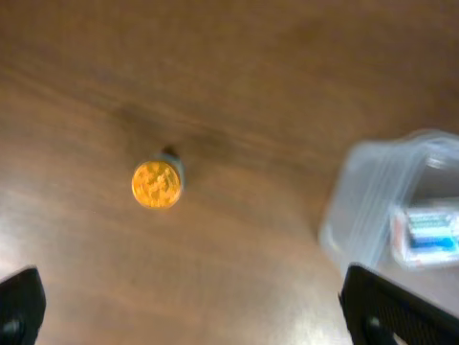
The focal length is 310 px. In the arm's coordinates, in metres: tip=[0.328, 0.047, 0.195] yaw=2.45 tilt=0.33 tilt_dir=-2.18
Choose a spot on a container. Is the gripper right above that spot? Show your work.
Container: at (438, 164)
Where the gripper would land: (201, 181)
Offset right in the image: about 0.223 m
Offset up in the image: about 0.020 m
Image right, in the arm's axes = (cos(yaw), sin(yaw)) = (cos(2.45), sin(2.45)) = (-0.770, 0.638)
Image up, in the arm's axes = (-sin(yaw), cos(yaw)) = (-0.638, -0.770)
Move = offset right * image right + offset up * image up = 0.223 * (-0.770, 0.638) + 0.020 * (-0.638, -0.770) = (-0.184, 0.127) m
Goal = tip + move = (0.328, 0.047) + (-0.184, 0.127) = (0.144, 0.174) m
Distance to move = sqrt((-0.184)^2 + 0.127^2) = 0.224 m
Lined up (within 0.02 m)? 0.224 >= 0.02, so no
